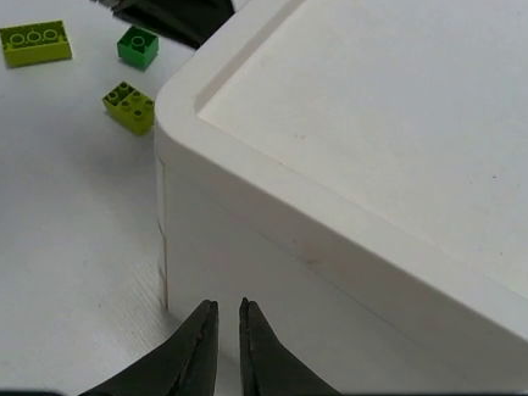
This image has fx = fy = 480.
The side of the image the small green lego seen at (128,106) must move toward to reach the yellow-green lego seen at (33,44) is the left.
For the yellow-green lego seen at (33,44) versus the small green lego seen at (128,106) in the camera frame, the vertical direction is up.
